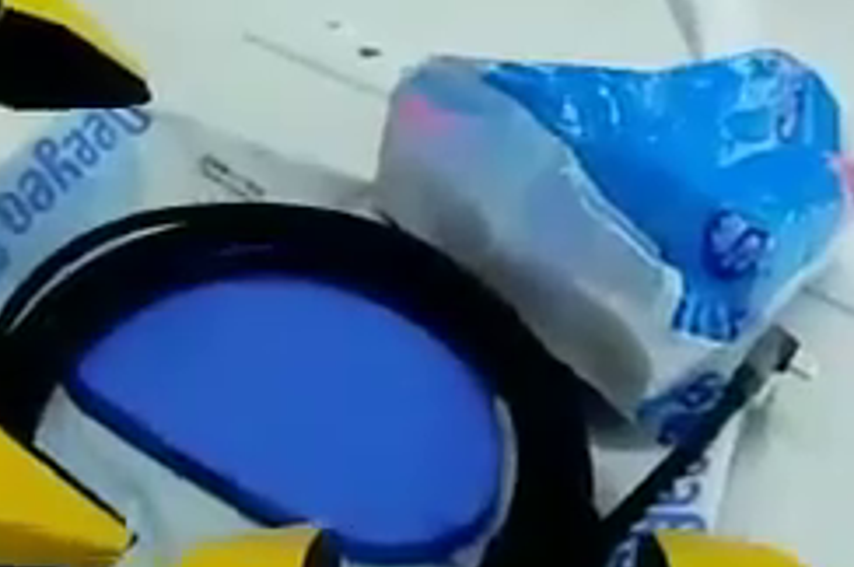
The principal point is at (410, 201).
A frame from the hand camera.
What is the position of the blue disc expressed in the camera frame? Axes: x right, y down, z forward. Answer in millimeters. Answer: -44, 42, 153
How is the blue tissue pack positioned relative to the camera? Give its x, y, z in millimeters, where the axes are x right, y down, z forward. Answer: 36, -5, 161
